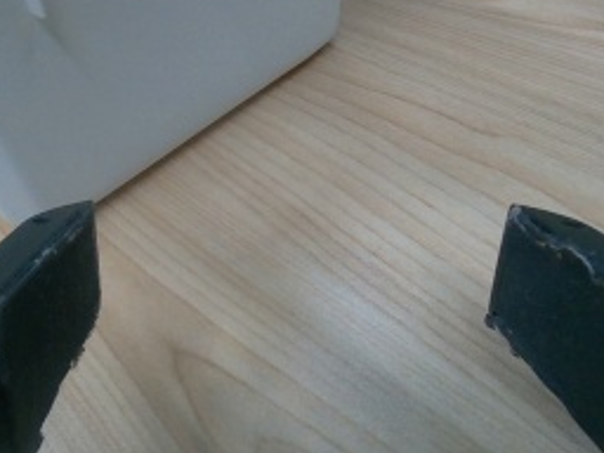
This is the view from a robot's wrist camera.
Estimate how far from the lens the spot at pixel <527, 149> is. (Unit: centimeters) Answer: The spot at pixel <527, 149> has a depth from the camera of 18.1 centimeters.
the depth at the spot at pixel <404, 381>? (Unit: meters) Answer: The spot at pixel <404, 381> is at a depth of 0.128 meters.
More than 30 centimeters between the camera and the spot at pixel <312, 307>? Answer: no
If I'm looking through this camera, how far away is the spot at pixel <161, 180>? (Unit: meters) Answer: The range from the camera to the spot at pixel <161, 180> is 0.172 meters.
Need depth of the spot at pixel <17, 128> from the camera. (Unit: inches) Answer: Seen from the camera, the spot at pixel <17, 128> lies at a depth of 5.0 inches.
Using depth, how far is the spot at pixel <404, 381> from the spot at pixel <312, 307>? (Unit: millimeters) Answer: The direct distance between the spot at pixel <404, 381> and the spot at pixel <312, 307> works out to 29 millimeters.
